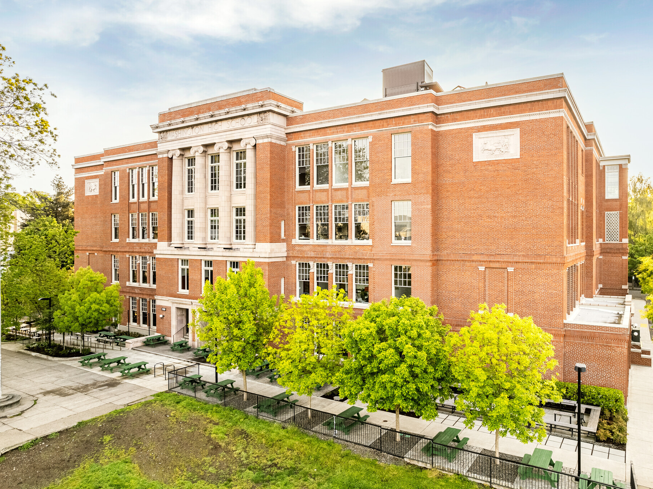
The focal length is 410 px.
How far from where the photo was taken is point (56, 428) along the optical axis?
62.5ft

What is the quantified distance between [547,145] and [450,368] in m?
13.8

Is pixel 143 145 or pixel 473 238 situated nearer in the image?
pixel 473 238

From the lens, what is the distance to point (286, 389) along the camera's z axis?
20324 mm

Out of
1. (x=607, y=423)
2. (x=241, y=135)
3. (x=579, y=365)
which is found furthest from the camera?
(x=241, y=135)

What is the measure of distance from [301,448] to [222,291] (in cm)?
943

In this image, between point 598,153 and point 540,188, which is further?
point 598,153

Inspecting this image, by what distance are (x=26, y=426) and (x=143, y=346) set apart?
46.9 ft

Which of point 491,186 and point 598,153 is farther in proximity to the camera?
point 598,153

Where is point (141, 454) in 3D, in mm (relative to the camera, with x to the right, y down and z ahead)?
(-7430, 8459, 16767)

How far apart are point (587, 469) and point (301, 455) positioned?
10852 mm

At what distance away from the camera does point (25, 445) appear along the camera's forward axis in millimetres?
17472

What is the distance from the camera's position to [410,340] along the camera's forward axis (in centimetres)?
1630

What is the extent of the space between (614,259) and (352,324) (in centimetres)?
3464

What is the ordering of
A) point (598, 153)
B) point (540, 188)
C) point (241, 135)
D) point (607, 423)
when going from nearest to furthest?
1. point (607, 423)
2. point (540, 188)
3. point (241, 135)
4. point (598, 153)

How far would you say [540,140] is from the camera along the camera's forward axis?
887 inches

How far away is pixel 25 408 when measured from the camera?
2116 centimetres

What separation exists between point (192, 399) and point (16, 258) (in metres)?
18.9

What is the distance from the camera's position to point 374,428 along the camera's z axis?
60.8ft

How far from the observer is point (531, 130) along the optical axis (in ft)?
74.7

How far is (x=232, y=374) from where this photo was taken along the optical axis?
2711cm

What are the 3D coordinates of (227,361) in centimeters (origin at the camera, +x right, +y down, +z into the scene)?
(-515, 606, 2149)

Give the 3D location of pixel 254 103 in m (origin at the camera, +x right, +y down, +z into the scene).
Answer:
(-5.16, -10.08, 29.67)
